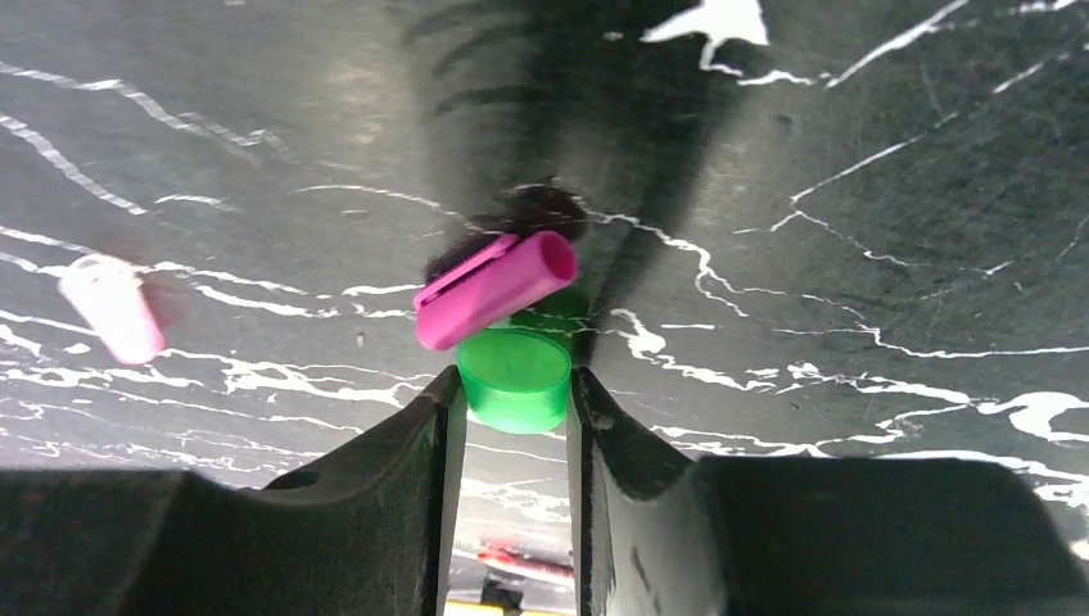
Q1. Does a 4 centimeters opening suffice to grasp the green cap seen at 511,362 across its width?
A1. Yes.

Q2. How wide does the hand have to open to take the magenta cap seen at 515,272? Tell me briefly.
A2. Approximately 1.4 centimeters.

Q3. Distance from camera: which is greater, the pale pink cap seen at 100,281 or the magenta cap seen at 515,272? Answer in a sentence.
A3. It's the pale pink cap.

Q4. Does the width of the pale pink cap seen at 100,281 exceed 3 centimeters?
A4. No.

